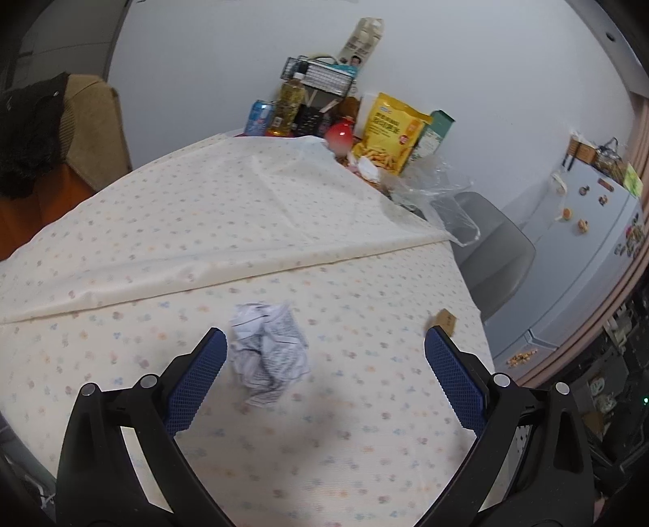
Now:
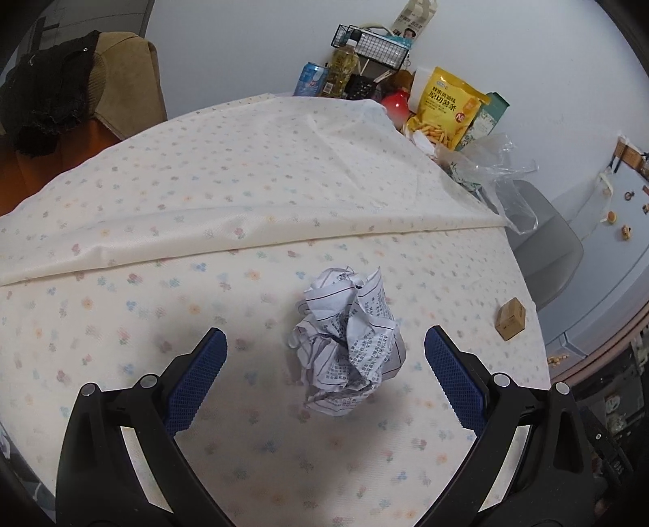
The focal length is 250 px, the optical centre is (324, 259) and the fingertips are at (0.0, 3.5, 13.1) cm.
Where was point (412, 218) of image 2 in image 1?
[337, 250]
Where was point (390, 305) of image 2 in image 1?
[313, 325]
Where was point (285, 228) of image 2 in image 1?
[225, 271]
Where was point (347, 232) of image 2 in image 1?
[278, 268]
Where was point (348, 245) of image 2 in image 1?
[280, 279]
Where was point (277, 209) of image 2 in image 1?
[219, 256]
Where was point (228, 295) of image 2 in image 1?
[186, 324]
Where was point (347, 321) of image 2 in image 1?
[262, 339]
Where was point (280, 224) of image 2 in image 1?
[221, 268]
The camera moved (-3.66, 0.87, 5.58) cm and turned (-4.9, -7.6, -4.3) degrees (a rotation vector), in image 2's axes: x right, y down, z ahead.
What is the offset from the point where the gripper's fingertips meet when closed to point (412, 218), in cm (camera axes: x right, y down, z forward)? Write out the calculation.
In image 1: (337, 250)
Lens distortion: too large to triangulate
Estimated depth ~ 28.4 cm
Right of the camera ~ 10.6 cm
Down from the camera ~ -5.0 cm
Offset = (right, down, depth) - fingertips = (10.6, -5.0, 28.4) - (0.0, 3.5, 13.1) = (10.6, -8.5, 15.3) cm
Between the fingers? no
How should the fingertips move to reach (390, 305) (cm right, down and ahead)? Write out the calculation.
In image 1: (313, 325)
Lens distortion: small
Without the rotation = (313, 325) rotated by (4.9, 7.6, 4.3) degrees = (342, 303)
Parallax in x = 342 - 390 = -48 px
Pixels from centre = 342 - 324 = 18 px
Depth = (focal length * move right - pixels from centre * move ahead) / parallax = (250 * (-3.66) - 18 * 5.58) / (-48) = (-915 - 100.44) / (-48) = -1015.44 / (-48) = 21.2 cm
Right of the camera ~ 5.8 cm
Down from the camera ~ 4.0 cm
Offset = (right, down, depth) - fingertips = (5.8, 4.0, 21.2) - (0.0, 3.5, 13.1) = (5.8, 0.5, 8.1) cm
Between the fingers? no
